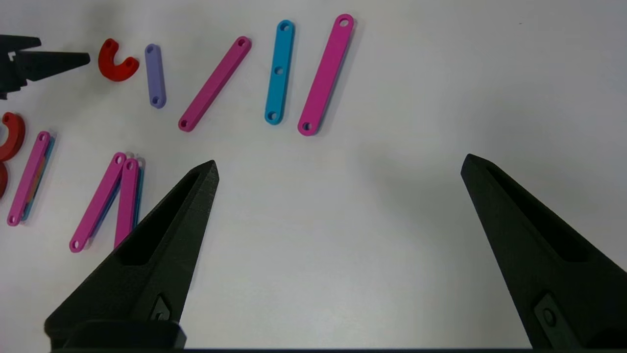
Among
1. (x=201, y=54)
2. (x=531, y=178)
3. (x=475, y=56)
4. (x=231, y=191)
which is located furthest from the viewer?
(x=201, y=54)

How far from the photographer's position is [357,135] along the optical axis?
1.017 feet

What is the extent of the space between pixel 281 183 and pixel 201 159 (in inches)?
4.01

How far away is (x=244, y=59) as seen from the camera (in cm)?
36.3

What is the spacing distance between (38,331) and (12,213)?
0.16m

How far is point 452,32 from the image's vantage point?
0.30m

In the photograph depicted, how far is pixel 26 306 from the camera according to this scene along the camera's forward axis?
1.286 ft

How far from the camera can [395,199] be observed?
28.9 cm

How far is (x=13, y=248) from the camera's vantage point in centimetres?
41.7

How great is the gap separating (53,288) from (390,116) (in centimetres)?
44.3

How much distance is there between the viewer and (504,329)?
247mm

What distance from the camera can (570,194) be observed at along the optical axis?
9.92 inches

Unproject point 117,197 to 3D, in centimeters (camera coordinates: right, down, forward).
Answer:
(-23.9, 2.0, 38.2)

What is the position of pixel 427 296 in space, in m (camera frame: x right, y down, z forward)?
(0.094, 0.097, 0.267)

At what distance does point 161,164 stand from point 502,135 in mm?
355

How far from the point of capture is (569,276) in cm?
7.2

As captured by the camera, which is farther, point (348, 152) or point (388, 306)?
point (348, 152)

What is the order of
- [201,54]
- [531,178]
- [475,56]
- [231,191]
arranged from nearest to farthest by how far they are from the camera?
[531,178], [475,56], [231,191], [201,54]

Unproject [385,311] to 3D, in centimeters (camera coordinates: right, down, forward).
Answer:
(6.0, 11.3, 27.4)

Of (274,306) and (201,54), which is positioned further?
(201,54)

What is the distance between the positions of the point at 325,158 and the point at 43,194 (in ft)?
1.27
